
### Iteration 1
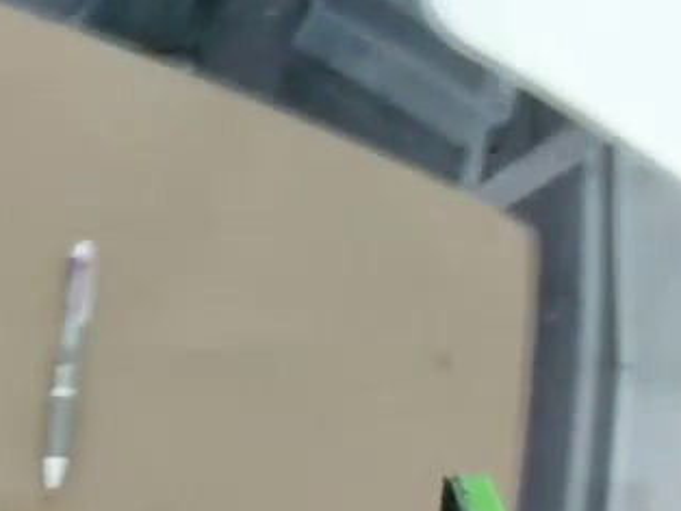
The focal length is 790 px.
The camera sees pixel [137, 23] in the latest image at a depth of 1235 mm.
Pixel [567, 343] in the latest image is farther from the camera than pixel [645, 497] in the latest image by 325 mm.

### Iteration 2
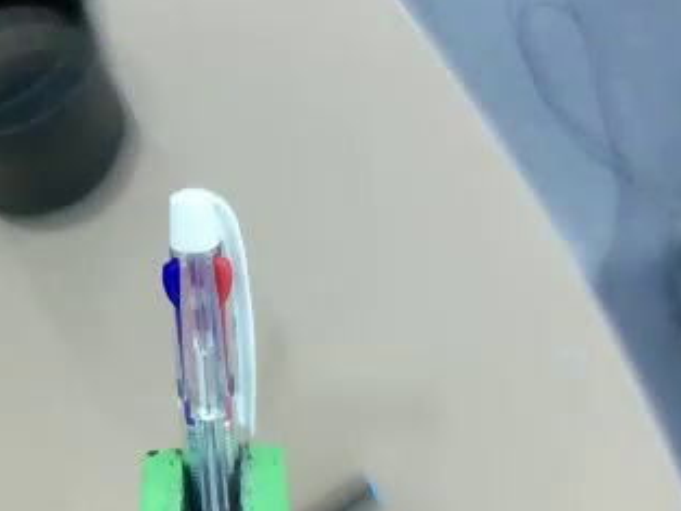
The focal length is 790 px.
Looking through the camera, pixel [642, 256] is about 1327 mm away.
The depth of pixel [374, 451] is 314 mm.
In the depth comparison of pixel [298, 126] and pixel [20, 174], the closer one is pixel [20, 174].
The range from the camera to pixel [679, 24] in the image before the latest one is 913 mm.

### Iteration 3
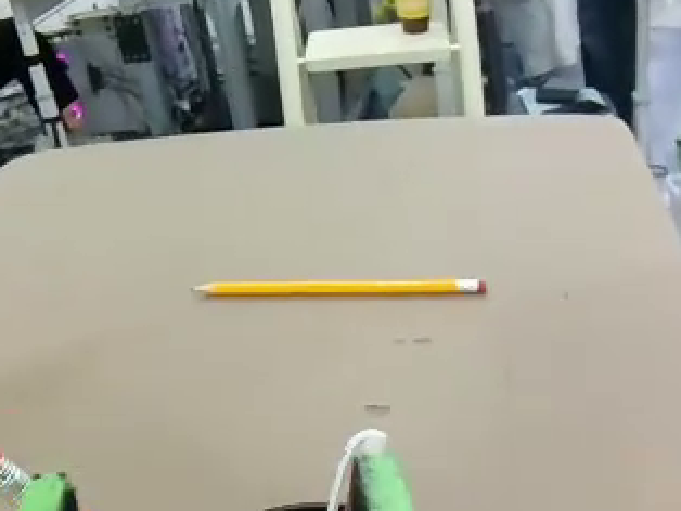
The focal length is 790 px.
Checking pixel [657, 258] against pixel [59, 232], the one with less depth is pixel [657, 258].
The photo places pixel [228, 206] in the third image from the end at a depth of 502 mm.
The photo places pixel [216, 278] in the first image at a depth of 478 mm.
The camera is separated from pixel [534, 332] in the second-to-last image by 337 mm.
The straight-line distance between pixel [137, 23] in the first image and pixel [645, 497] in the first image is 1396 mm.
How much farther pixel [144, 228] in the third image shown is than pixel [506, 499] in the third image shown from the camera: 252 mm.
